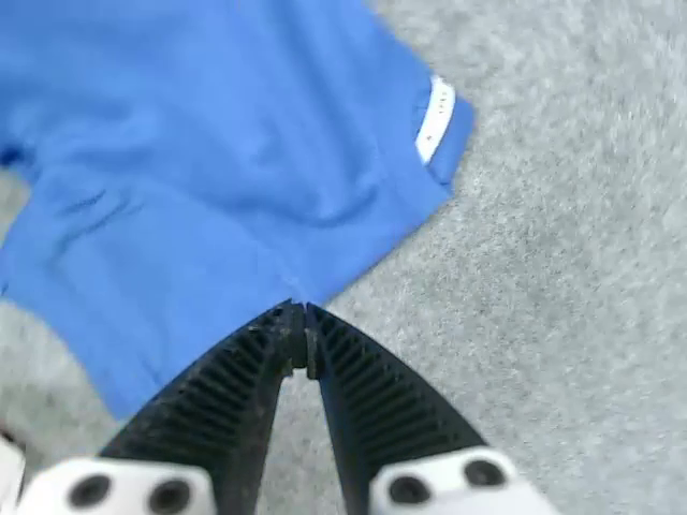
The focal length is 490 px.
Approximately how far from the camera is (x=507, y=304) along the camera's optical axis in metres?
0.28

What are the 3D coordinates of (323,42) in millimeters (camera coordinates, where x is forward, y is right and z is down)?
(219, -6, -93)

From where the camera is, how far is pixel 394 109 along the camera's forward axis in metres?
0.24

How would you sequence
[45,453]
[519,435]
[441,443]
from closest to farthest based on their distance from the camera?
[441,443]
[45,453]
[519,435]

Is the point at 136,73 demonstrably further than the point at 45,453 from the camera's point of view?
No

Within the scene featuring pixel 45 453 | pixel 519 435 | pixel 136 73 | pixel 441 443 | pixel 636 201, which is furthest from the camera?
pixel 519 435

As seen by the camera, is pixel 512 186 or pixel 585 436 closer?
pixel 512 186

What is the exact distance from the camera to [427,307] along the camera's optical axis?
27.5 cm

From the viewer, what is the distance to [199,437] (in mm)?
87

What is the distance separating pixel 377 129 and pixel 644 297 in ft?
0.66

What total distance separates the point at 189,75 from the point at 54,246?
9.8 centimetres

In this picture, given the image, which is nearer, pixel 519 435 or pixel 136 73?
pixel 136 73

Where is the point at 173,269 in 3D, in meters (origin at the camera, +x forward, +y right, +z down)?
(0.235, -0.079, 0.009)

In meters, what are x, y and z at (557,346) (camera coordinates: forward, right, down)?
(0.301, 0.135, 0.059)

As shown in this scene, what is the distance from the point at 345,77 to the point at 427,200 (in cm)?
7.4

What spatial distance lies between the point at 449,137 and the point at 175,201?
137mm

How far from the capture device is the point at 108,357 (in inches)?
9.51

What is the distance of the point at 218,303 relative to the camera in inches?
9.65

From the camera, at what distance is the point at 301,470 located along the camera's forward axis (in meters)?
0.29

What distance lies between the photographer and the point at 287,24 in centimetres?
21.4

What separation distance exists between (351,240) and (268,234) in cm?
4.3

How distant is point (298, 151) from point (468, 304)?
13.1cm

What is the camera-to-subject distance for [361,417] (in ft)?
0.31
